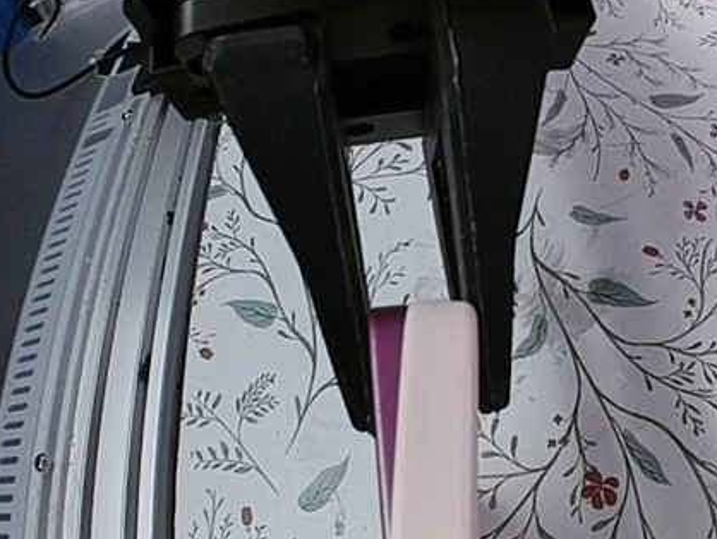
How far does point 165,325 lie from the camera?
0.31 meters

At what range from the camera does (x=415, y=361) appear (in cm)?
8.9

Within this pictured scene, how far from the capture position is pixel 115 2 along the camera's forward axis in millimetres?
613

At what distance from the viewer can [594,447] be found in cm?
20.9

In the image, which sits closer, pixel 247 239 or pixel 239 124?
pixel 239 124

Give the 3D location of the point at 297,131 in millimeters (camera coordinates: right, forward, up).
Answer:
(-11, 101, 24)

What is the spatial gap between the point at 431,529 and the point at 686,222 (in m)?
0.24

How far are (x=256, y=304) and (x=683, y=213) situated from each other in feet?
0.72

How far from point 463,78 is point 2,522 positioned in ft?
1.06

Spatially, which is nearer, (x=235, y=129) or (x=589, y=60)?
(x=235, y=129)

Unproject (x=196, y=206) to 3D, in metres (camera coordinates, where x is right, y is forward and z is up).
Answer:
(-0.101, 0.353, 0.039)

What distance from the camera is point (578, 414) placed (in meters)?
0.22

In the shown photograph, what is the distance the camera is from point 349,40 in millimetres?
109

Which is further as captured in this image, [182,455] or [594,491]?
[182,455]

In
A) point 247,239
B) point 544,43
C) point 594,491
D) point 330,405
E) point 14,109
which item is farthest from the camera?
point 14,109

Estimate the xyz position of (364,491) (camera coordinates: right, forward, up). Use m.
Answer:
(0.001, 0.227, -0.090)

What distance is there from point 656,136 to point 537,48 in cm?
22.9

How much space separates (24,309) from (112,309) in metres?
0.08

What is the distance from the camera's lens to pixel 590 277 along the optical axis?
252 mm

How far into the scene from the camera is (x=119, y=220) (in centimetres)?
36.8

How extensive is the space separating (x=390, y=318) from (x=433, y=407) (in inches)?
0.77

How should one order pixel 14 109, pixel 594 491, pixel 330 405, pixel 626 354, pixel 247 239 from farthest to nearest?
pixel 14 109 > pixel 247 239 > pixel 330 405 > pixel 626 354 > pixel 594 491

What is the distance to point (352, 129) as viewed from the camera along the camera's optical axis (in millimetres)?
153
